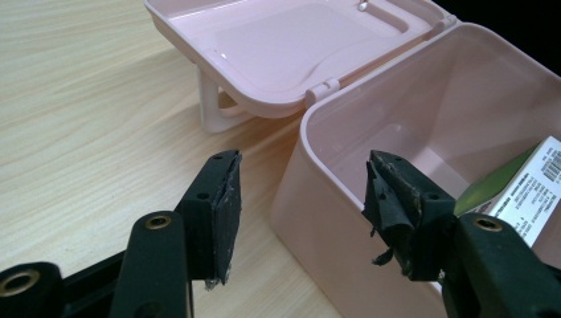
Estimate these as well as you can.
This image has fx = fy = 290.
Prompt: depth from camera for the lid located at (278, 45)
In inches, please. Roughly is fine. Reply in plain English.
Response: The range from the camera to the lid located at (278, 45) is 9 inches.

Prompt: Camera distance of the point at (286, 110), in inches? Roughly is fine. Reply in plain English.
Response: The point at (286, 110) lies at roughly 7 inches from the camera.

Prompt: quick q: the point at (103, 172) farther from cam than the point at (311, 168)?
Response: yes

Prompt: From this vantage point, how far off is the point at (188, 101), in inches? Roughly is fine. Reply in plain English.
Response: In camera coordinates, the point at (188, 101) has a depth of 12 inches.

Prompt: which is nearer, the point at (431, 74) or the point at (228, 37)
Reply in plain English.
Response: Checking the point at (431, 74) against the point at (228, 37), the one with less depth is the point at (228, 37).

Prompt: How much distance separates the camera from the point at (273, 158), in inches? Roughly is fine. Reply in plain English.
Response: The point at (273, 158) sits 11 inches from the camera.

